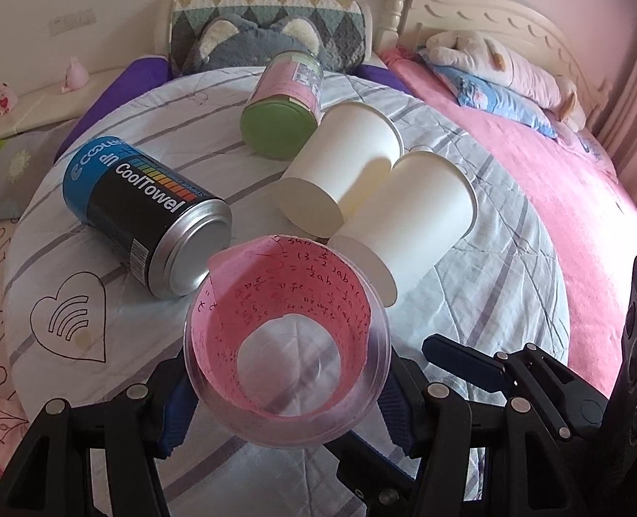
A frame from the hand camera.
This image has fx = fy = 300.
<question>please estimate depth for the point near <511, 285>
Give it in mm.</question>
<answer>Looks like 216 mm.</answer>
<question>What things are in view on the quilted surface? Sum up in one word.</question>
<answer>Containers</answer>
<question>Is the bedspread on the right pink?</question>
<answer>Yes, it's pink.</answer>
<question>From where this photo was taken, how far away is the plush toy near <496, 61>? Give it in mm.</question>
<answer>819 mm from the camera.</answer>
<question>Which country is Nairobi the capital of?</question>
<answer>Kenya</answer>
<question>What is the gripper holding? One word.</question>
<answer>Cup</answer>
<question>Is the pink-labelled jar near <285, 105> or is the spot at <408, 242> the farther one from the camera?</question>
<answer>It's the pink-labelled jar near <285, 105>.</answer>
<question>Length of the straight line joining the point near <511, 285> and the pink-labelled jar near <285, 105>? Give it in mm.</question>
<answer>Close to 237 mm.</answer>
